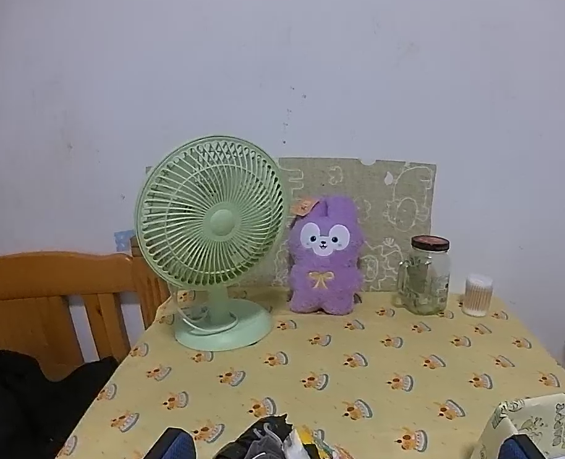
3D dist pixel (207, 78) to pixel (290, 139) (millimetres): 217
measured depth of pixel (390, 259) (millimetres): 773
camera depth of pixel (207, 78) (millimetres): 727
